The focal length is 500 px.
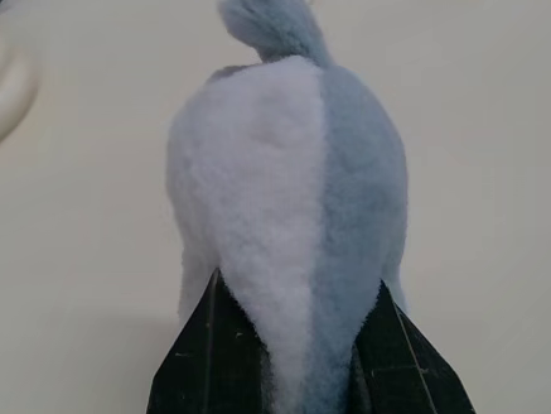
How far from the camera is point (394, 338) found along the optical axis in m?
0.065

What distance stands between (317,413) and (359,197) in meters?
0.030

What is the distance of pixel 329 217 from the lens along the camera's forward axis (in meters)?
0.069

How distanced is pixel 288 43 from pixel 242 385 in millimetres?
62

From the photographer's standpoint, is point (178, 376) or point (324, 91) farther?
point (324, 91)

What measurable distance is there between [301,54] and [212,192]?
3.2 cm

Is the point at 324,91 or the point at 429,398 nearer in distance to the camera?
the point at 429,398

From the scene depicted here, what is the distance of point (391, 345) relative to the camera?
0.064 m

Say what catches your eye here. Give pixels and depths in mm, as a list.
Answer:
- grey fluffy fish charm (290, 203): 71 mm

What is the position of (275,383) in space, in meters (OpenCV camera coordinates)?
(0.000, 0.022, 0.063)

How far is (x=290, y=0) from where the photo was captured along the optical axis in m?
0.095

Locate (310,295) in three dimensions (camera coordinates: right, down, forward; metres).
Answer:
(0.004, 0.012, 0.065)

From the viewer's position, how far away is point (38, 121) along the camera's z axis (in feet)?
1.168

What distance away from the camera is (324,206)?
70 millimetres

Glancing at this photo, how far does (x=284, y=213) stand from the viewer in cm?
7.0

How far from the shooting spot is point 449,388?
0.202ft
